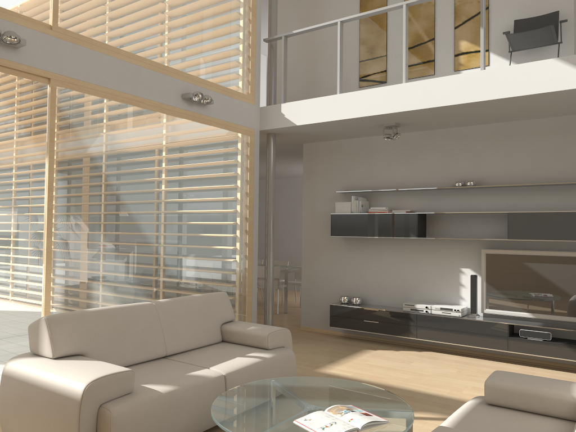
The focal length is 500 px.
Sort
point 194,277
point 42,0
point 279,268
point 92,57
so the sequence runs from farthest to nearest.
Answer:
1. point 279,268
2. point 194,277
3. point 92,57
4. point 42,0

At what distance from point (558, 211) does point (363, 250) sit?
7.94 ft

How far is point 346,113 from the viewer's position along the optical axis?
223 inches

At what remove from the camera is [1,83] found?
3806mm

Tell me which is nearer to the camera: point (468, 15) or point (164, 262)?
point (164, 262)

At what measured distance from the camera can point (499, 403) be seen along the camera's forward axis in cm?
285

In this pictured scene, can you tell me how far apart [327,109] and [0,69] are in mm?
3331

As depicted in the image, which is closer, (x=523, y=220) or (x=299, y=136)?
(x=523, y=220)

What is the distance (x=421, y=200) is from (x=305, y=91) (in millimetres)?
2399

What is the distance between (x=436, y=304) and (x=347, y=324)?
1151 mm

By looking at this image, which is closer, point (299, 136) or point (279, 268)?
point (299, 136)

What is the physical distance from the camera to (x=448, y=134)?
609cm

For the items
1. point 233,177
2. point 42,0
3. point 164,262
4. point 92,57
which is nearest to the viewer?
point 42,0

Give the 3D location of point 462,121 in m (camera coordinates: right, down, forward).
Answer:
(1.99, -1.08, 5.70)

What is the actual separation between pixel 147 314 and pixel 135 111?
2036mm

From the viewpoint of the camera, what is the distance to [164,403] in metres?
3.04

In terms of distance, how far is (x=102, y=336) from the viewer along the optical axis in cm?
348

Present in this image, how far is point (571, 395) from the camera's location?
2658mm

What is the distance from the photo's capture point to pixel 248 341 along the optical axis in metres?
4.25

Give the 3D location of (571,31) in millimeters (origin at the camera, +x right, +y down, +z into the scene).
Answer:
(3057, -1984, 5373)

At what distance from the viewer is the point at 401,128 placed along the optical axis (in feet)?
20.2

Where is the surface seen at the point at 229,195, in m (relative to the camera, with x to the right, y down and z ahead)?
(-0.69, -0.24, 5.90)

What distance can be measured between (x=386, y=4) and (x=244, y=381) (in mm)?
5245
